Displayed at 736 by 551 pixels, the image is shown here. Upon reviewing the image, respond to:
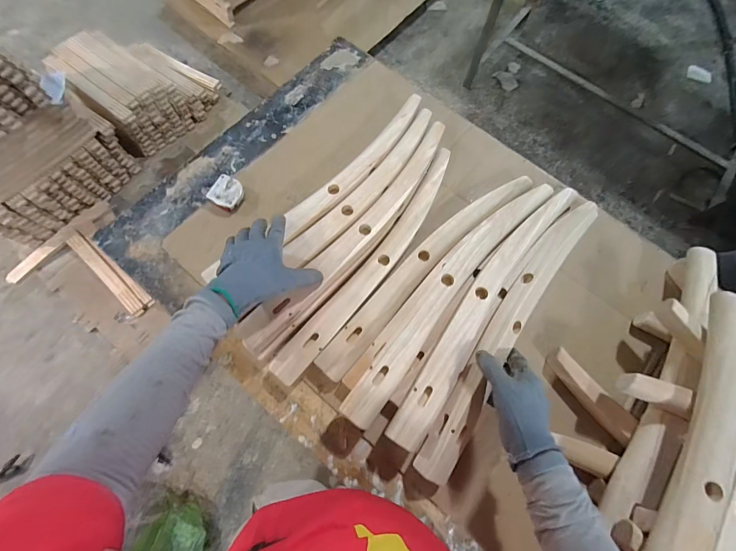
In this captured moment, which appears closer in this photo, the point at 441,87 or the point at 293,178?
the point at 293,178

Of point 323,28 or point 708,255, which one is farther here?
point 323,28

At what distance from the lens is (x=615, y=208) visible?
156.9 centimetres

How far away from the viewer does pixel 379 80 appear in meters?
0.668

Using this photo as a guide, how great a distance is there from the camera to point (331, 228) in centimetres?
50.7

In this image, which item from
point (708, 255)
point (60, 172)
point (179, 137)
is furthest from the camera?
point (179, 137)

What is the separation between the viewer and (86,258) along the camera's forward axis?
4.118 feet

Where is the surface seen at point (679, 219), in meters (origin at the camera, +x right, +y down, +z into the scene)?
(1.337, -0.239, 1.495)

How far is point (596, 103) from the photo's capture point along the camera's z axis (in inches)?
70.91

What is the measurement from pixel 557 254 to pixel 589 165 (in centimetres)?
151.2

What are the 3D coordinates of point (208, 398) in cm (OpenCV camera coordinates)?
(-56.7, 43.8, 123.6)

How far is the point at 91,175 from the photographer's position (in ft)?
4.064

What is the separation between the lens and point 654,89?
5.997 ft

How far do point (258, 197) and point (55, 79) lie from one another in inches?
37.12

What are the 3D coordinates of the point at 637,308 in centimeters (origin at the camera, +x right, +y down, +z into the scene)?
(42.7, 5.2, 55.0)

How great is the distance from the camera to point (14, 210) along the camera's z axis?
1122mm

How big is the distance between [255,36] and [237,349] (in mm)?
1784

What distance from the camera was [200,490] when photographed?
113.9 centimetres

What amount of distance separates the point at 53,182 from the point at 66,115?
0.759ft

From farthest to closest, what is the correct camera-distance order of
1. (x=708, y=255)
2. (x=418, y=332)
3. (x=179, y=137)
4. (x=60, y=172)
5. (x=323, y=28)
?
(x=323, y=28) → (x=179, y=137) → (x=60, y=172) → (x=708, y=255) → (x=418, y=332)

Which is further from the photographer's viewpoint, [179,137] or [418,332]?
[179,137]

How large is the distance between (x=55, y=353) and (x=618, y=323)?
1.755 metres

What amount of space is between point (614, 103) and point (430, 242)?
75.01 inches
